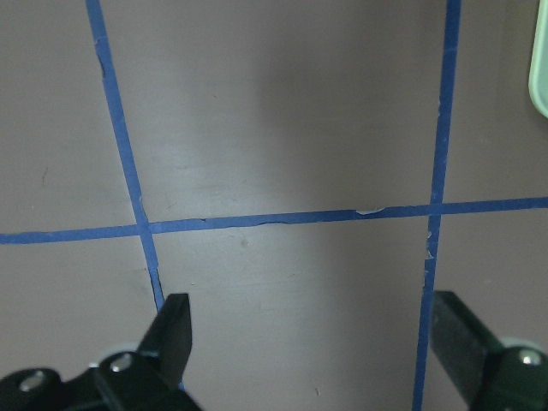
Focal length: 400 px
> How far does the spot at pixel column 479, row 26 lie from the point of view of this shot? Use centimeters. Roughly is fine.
27cm
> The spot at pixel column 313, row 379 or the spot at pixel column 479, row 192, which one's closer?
The spot at pixel column 479, row 192
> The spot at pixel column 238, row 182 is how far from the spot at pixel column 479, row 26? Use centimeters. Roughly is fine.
20cm
